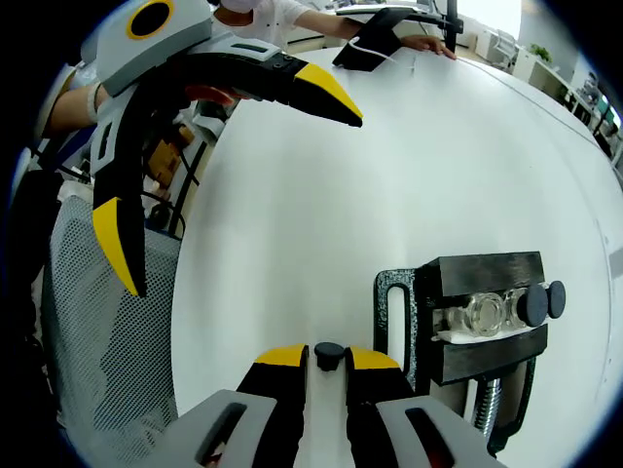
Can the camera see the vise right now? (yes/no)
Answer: yes
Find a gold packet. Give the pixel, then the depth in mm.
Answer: no gold packet visible
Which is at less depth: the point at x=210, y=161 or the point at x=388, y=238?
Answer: point at x=388, y=238
